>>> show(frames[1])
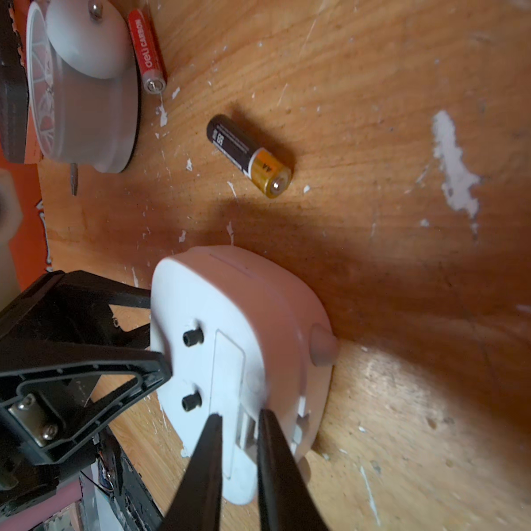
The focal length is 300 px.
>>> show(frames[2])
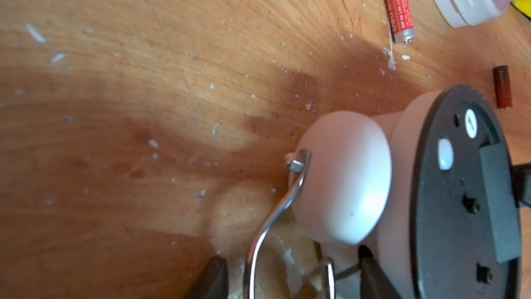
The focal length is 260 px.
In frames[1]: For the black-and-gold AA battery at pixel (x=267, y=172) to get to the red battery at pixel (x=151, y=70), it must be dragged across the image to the left.
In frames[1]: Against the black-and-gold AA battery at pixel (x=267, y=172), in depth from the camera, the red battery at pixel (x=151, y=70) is farther.
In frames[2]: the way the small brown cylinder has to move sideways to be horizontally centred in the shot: left.
